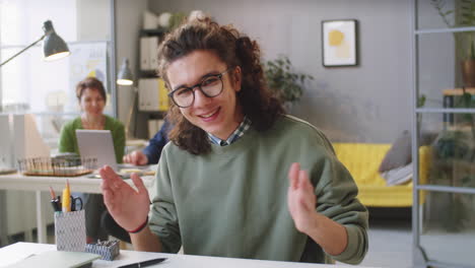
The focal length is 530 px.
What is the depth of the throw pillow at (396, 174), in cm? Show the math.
Edges: (381, 176), (412, 165)
Physical span ~ 28.9 cm
Span in pixels = sqrt((412 - 381)**2 + (176 - 165)**2) = 33 px
Depth = focal length * physical span / span in pixels = 530 * 28.9 / 33 = 464.2 cm
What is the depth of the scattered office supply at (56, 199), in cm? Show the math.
Edges: (53, 188), (55, 211)
Physical span ~ 5.4 cm
Span in pixels = sqrt((55 - 53)**2 + (211 - 188)**2) = 23 px
Depth = focal length * physical span / span in pixels = 530 * 5.4 / 23 = 124.4 cm
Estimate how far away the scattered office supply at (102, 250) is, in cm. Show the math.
Edges: (85, 250), (119, 249)
Physical span ~ 8.1 cm
Span in pixels = sqrt((119 - 85)**2 + (250 - 249)**2) = 34 px
Depth = focal length * physical span / span in pixels = 530 * 8.1 / 34 = 126.3 cm
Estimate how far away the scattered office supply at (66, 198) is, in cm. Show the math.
Edges: (67, 180), (67, 212)
Physical span ~ 7.4 cm
Span in pixels = 212 - 180 = 32 px
Depth = focal length * physical span / span in pixels = 530 * 7.4 / 32 = 122.6 cm
